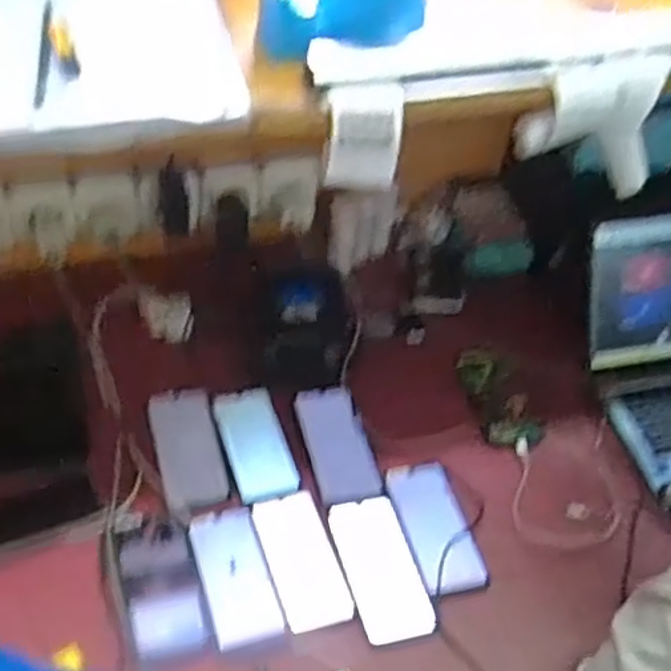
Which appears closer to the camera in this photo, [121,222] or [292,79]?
[292,79]

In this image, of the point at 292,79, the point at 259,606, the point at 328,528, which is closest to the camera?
the point at 292,79

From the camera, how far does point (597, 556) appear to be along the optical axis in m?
0.880

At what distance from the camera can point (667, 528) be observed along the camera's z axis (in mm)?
912

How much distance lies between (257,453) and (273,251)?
1.080 feet

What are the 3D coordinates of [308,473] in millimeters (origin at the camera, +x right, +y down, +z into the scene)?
(-35, 172, 902)

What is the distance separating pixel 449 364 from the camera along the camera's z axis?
107.0 cm

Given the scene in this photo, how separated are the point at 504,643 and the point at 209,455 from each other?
1.295 ft

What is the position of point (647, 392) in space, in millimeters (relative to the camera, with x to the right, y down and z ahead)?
(387, 86, 1011)

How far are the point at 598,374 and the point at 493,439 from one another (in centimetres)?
18.9

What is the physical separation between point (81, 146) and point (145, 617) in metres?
0.452

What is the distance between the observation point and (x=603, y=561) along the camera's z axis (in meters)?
0.876

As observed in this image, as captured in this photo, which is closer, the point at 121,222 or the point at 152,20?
the point at 152,20

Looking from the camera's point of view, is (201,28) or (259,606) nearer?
(201,28)

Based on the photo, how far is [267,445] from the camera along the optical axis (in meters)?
0.922

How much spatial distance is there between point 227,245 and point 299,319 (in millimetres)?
187

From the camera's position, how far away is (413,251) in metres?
1.208

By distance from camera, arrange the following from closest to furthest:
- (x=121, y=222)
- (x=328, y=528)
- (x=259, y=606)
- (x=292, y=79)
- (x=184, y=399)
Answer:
(x=292, y=79)
(x=259, y=606)
(x=328, y=528)
(x=184, y=399)
(x=121, y=222)

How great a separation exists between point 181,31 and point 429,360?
22.08 inches

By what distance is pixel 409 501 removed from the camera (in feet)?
2.895

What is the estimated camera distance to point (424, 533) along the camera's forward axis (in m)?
0.851

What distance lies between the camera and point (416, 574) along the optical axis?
0.814m

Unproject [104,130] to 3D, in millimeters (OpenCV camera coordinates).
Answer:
(-170, -139, 579)
